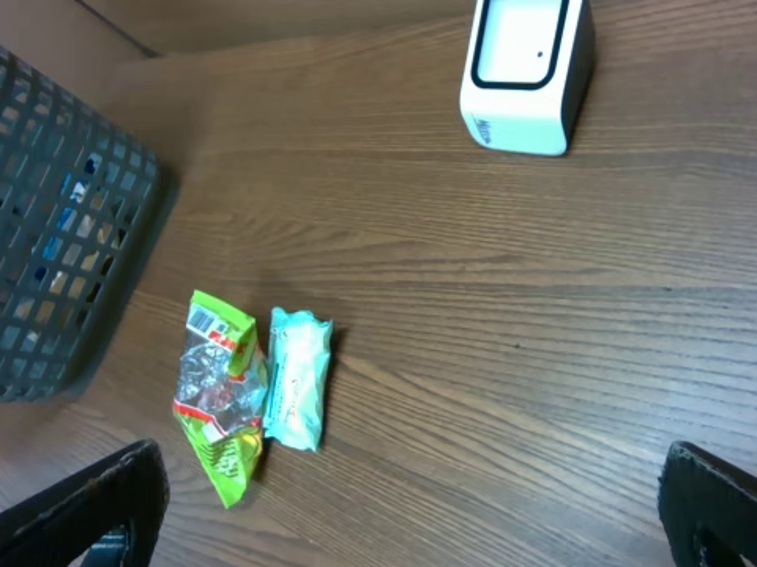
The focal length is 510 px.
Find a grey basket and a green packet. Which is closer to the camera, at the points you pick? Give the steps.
Grey basket: at (33, 194), depth ≈ 54.4 cm
Green packet: at (220, 394), depth ≈ 46.3 cm
Compare the depths: 46.3 < 54.4
Closer: green packet
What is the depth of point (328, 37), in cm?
64.1
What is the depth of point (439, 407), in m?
0.420
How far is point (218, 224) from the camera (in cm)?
63.5
